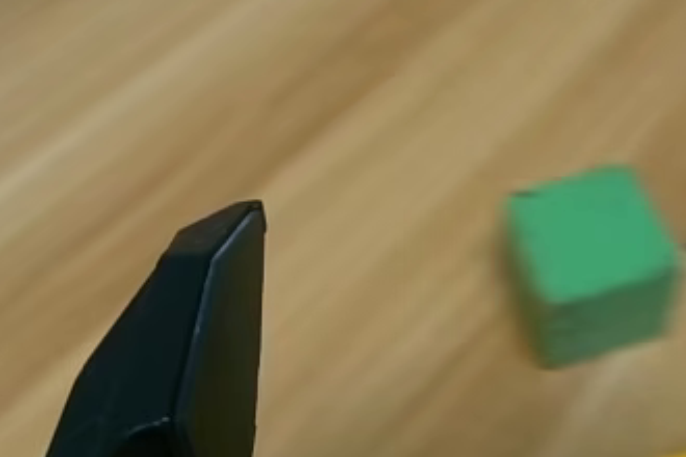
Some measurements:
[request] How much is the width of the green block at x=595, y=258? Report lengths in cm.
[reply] 4.3
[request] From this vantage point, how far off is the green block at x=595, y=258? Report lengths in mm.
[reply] 226
